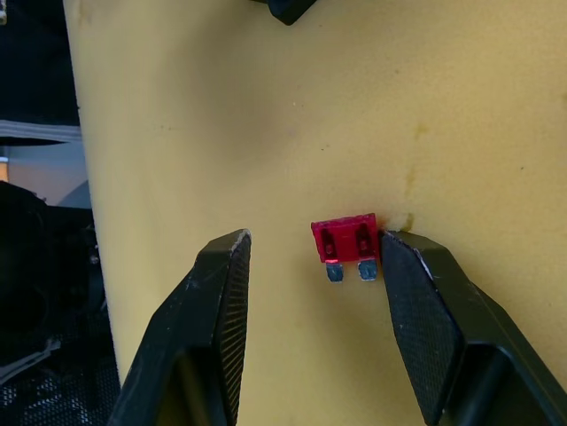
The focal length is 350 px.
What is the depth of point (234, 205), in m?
0.131
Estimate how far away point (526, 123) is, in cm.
7.5
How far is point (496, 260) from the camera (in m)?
0.078
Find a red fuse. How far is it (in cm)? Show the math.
Position in the image: (347, 239)
Endpoints: (319, 254), (377, 246)
Size in the image = √((377 − 319)² + (254 − 246)²) = 59 px
Real size ≈ 1.7 cm
Distance = focal length × real size ÷ size in the image = 350 × 1.7 ÷ 59 = 10.1 cm
